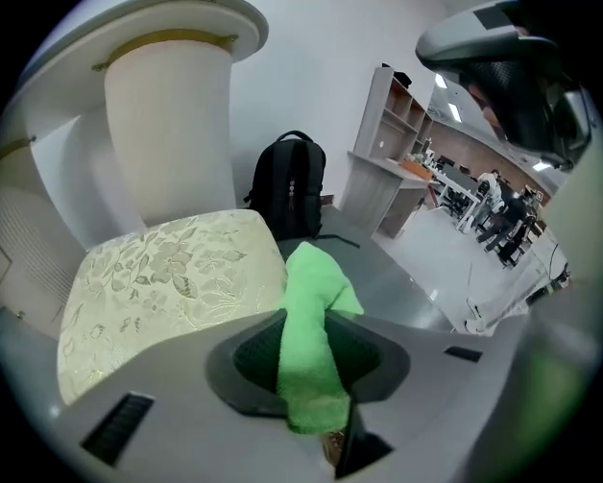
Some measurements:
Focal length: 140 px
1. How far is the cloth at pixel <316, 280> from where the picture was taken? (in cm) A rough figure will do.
approx. 12cm
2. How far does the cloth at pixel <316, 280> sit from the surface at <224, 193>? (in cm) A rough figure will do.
approx. 33cm
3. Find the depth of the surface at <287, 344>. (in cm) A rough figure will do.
approx. 9cm
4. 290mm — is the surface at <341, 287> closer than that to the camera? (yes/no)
yes
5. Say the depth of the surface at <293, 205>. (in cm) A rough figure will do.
approx. 71cm
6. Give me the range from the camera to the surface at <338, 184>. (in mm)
approx. 1038mm
